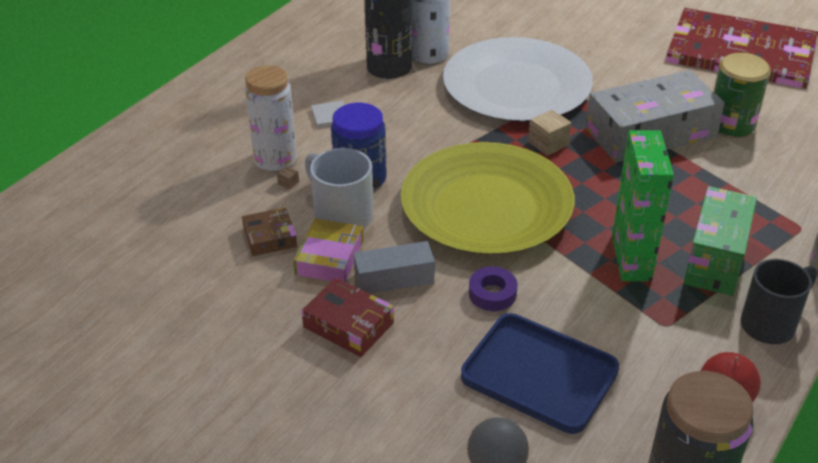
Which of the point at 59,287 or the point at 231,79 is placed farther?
the point at 231,79

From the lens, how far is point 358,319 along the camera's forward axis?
1288 millimetres

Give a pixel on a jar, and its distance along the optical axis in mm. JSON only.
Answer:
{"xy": [270, 118], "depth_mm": 1488}

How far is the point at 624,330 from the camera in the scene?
1316 mm

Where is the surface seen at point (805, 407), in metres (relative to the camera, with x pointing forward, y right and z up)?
(2.136, 0.801, -0.355)

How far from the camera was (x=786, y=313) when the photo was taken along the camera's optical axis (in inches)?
49.64

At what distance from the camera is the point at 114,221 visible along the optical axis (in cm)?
147.6

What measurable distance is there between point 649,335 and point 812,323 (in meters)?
0.207

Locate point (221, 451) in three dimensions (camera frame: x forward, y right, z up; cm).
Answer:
(118.1, -20.9, -24.6)

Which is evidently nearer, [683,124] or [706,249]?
[706,249]

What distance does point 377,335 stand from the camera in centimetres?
129.9

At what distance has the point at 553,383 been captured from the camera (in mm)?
1249

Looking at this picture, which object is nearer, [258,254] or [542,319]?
[542,319]

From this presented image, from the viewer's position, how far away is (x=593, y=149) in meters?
1.593

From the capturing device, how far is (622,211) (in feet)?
4.493

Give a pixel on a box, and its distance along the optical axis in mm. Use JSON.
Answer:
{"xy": [641, 204], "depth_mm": 1292}

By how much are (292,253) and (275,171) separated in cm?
18.1

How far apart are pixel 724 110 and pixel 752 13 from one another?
1.303 feet

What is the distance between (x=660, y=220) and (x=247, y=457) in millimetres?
573
